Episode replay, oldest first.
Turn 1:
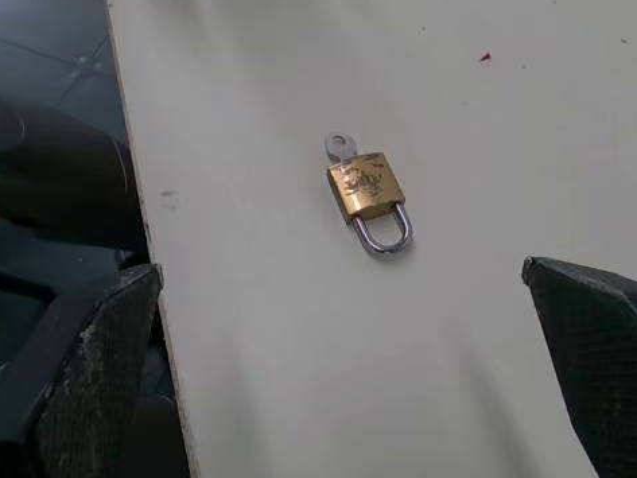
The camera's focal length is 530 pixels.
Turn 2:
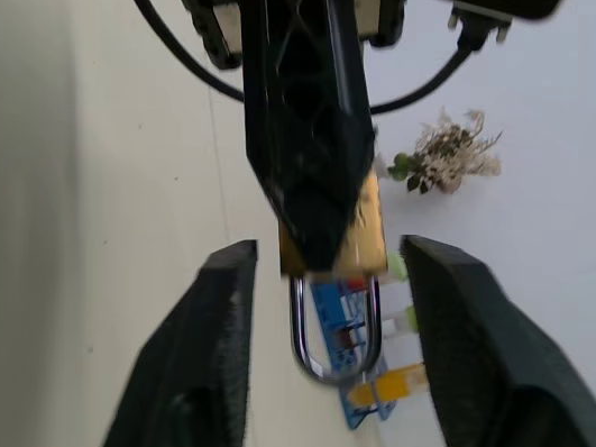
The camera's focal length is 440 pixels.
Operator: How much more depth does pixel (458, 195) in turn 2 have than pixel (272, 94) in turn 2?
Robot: 64.4 cm.
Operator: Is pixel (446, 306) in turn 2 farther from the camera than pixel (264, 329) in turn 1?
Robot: No.
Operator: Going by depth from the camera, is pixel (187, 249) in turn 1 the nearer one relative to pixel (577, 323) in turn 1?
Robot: No.
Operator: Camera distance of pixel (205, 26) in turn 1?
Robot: 25.0 cm.
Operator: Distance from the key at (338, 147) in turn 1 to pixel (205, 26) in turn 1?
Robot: 9.5 cm.
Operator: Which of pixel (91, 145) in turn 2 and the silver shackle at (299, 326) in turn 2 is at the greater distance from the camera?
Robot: Pixel (91, 145) in turn 2.
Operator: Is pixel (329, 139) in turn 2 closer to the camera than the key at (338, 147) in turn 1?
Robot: Yes.
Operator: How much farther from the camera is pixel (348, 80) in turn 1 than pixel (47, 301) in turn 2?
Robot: 5.5 cm.
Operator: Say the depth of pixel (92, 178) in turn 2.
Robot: 23.0 cm.
